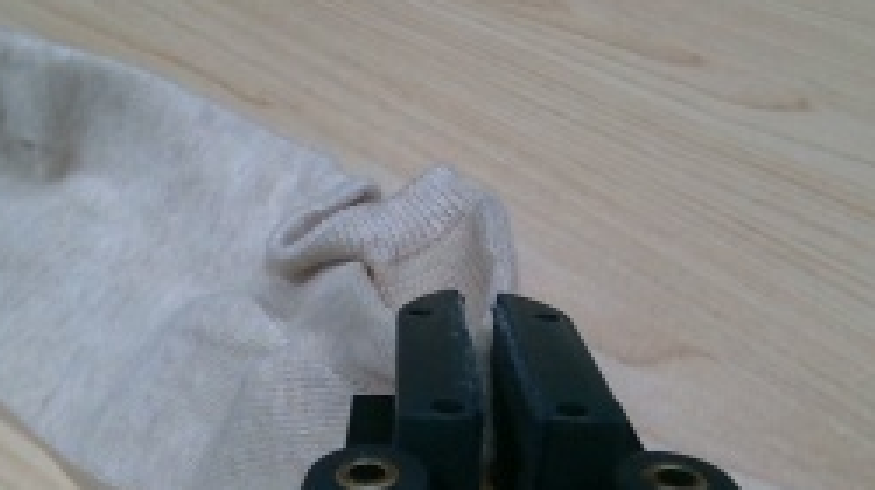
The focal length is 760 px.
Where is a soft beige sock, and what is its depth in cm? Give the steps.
Position in the image: (131, 253)
Edges: (77, 465), (196, 98)
Size in the image = √((196 − 77)² + (465 − 98)²) = 386 px
Actual size ≈ 8.3 cm
Distance from the camera = focal length × actual size / size in the image = 760 × 8.3 / 386 = 16.3 cm
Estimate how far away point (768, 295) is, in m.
0.172
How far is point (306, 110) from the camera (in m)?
0.213
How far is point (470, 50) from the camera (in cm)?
22.9
